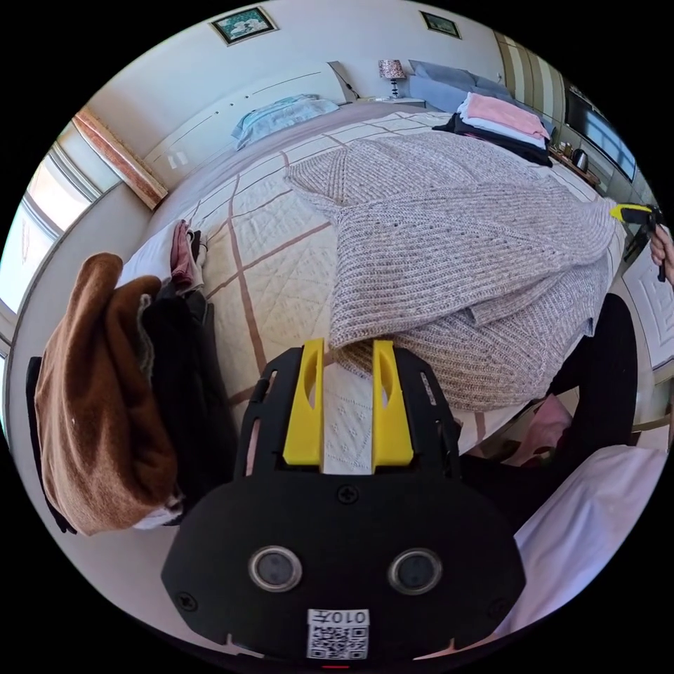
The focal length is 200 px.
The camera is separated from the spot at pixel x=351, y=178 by 0.312 metres.
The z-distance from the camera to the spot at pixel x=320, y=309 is 0.231 metres.
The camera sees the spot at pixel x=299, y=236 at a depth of 0.291 metres.
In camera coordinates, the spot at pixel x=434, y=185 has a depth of 0.247 metres.
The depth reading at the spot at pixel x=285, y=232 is 0.307 metres.
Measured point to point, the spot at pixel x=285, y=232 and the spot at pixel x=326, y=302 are 0.184 metres apart.
